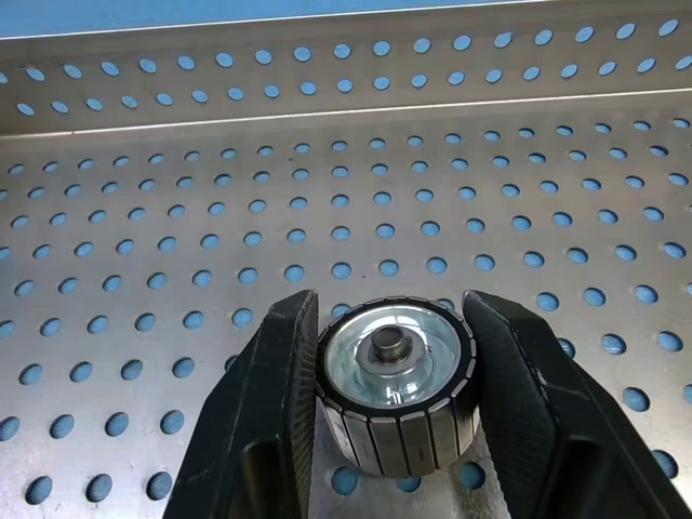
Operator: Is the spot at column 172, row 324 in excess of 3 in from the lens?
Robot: Yes.
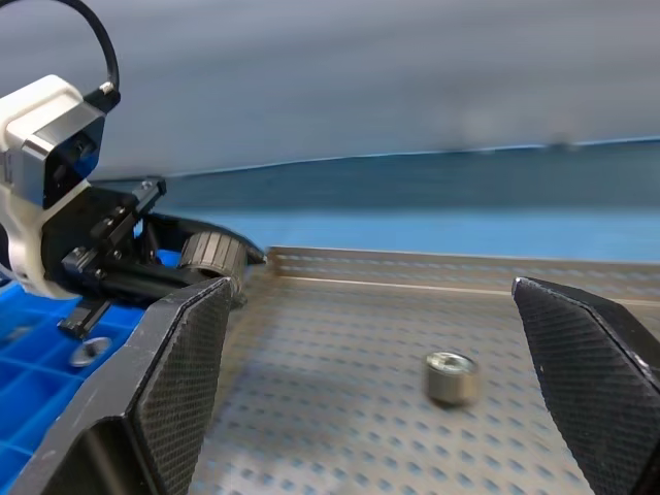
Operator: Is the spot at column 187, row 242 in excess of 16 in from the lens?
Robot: No.
